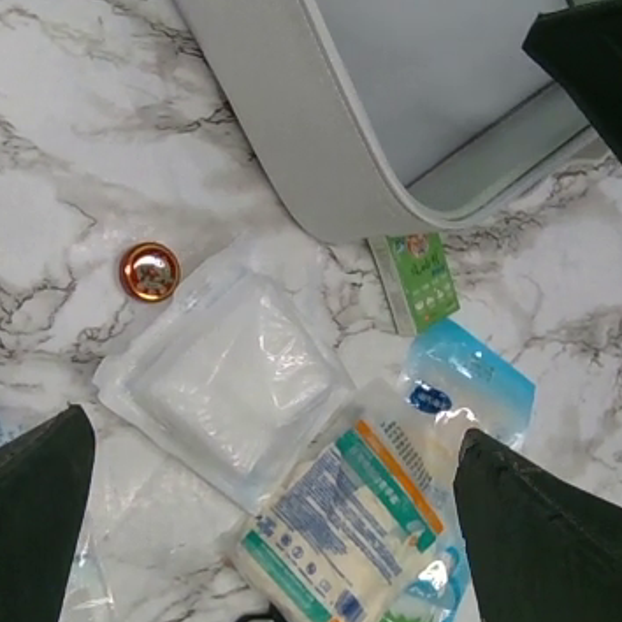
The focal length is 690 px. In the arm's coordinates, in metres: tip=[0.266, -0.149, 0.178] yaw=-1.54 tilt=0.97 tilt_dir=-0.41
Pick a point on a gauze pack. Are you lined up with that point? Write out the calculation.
Gauze pack: pixel (227, 376)
Where the gripper would land if it went straight down: (72, 393)
Gap right in the image ~ 0.061 m
Gap up in the image ~ 0.005 m
Image right, in the arm's axes = (cos(yaw), sin(yaw)) = (cos(-1.54), sin(-1.54)) = (0.031, -1.000)
Image up, in the arm's axes = (-sin(yaw), cos(yaw)) = (1.000, 0.031)
Move = gap right * image right + gap up * image up = 0.061 * (0.031, -1.000) + 0.005 * (1.000, 0.031) = (0.007, -0.061) m
Goal = tip + move = (0.266, -0.149) + (0.007, -0.061) = (0.273, -0.210) m
Length of the move = sqrt(0.007**2 + (-0.061)**2) = 0.061 m
Lined up (within 0.02 m)? 0.061 >= 0.02, so no
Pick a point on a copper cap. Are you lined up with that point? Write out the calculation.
Copper cap: pixel (148, 269)
Where the gripper would land if it went straight down: (72, 393)
Gap right in the image ~ 0.031 m
Gap up in the image ~ 0.052 m
Image right, in the arm's axes = (cos(yaw), sin(yaw)) = (cos(-1.54), sin(-1.54)) = (0.031, -1.000)
Image up, in the arm's axes = (-sin(yaw), cos(yaw)) = (1.000, 0.031)
Move = gap right * image right + gap up * image up = 0.031 * (0.031, -1.000) + 0.052 * (1.000, 0.031) = (0.053, -0.029) m
Goal = tip + move = (0.266, -0.149) + (0.053, -0.029) = (0.319, -0.178) m
Length of the move = sqrt(0.053**2 + (-0.029)**2) = 0.060 m
Lined up (within 0.02 m)? 0.060 >= 0.02, so no
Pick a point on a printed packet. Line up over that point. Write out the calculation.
Printed packet: pixel (341, 526)
Where the gripper would land if it went straight down: (72, 393)
Gap right in the image ~ 0.130 m
Gap up in the image ~ -0.073 m
Image right, in the arm's axes = (cos(yaw), sin(yaw)) = (cos(-1.54), sin(-1.54)) = (0.031, -1.000)
Image up, in the arm's axes = (-sin(yaw), cos(yaw)) = (1.000, 0.031)
Move = gap right * image right + gap up * image up = 0.130 * (0.031, -1.000) + (-0.073) * (1.000, 0.031) = (-0.069, -0.132) m
Goal = tip + move = (0.266, -0.149) + (-0.069, -0.132) = (0.197, -0.281) m
Length of the move = sqrt((-0.069)**2 + (-0.132)**2) = 0.149 m
Lined up already (within 0.02 m)? 0.149 >= 0.02, so no
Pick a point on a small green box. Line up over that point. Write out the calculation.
Small green box: pixel (417, 276)
Where the gripper would land if it went straight down: (72, 393)
Gap right in the image ~ 0.173 m
Gap up in the image ~ 0.054 m
Image right, in the arm's axes = (cos(yaw), sin(yaw)) = (cos(-1.54), sin(-1.54)) = (0.031, -1.000)
Image up, in the arm's axes = (-sin(yaw), cos(yaw)) = (1.000, 0.031)
Move = gap right * image right + gap up * image up = 0.173 * (0.031, -1.000) + 0.054 * (1.000, 0.031) = (0.059, -0.171) m
Goal = tip + move = (0.266, -0.149) + (0.059, -0.171) = (0.325, -0.320) m
Length of the move = sqrt(0.059**2 + (-0.171)**2) = 0.181 m
Lined up already (within 0.02 m)? 0.181 >= 0.02, so no
